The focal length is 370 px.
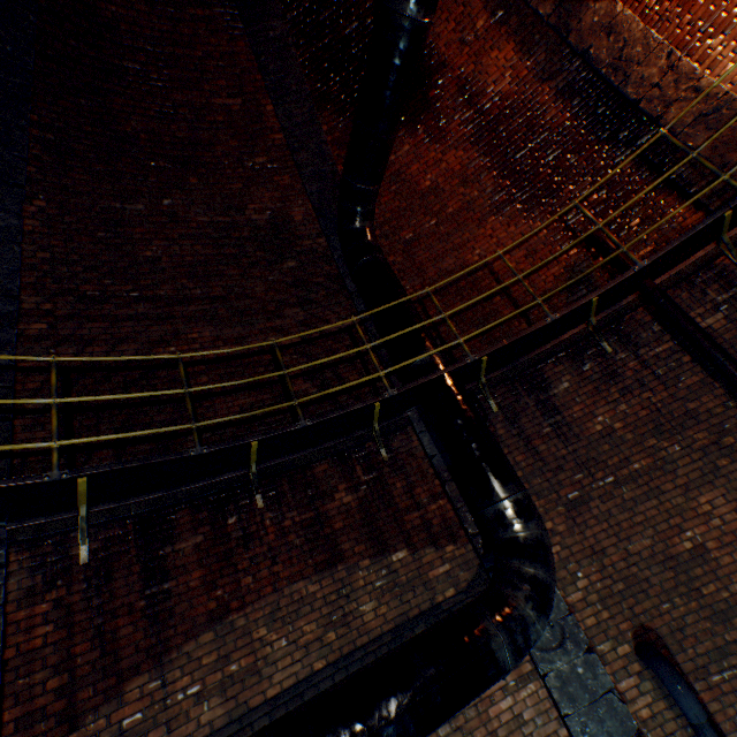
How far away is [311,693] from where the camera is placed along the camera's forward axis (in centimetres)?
398

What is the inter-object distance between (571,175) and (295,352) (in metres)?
5.40

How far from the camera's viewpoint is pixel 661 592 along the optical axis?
4461 mm

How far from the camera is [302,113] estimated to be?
6.34m

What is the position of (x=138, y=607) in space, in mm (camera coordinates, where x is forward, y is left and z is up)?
(3867, 2411, -2508)

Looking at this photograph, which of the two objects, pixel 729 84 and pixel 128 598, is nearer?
pixel 128 598

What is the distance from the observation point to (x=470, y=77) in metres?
6.30

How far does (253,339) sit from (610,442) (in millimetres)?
5540

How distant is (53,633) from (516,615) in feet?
14.3

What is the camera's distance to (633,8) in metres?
5.30

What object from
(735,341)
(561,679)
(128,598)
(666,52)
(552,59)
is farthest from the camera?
(552,59)

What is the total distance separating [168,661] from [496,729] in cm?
361

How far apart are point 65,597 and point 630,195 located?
883cm

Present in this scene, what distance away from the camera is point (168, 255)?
5.82m

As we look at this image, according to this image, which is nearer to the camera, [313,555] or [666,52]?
[313,555]

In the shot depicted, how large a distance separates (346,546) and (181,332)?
394 cm

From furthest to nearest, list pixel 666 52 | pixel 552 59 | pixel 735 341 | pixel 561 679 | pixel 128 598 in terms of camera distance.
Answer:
pixel 552 59 → pixel 666 52 → pixel 735 341 → pixel 561 679 → pixel 128 598

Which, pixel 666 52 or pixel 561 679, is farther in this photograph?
pixel 666 52

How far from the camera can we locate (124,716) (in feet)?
11.1

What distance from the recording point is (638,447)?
502cm

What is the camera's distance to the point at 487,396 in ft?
18.7

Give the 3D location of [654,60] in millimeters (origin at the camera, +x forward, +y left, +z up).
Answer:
(5227, -4059, 4369)

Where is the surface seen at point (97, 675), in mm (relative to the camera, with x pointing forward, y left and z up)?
(3445, 2536, -2869)
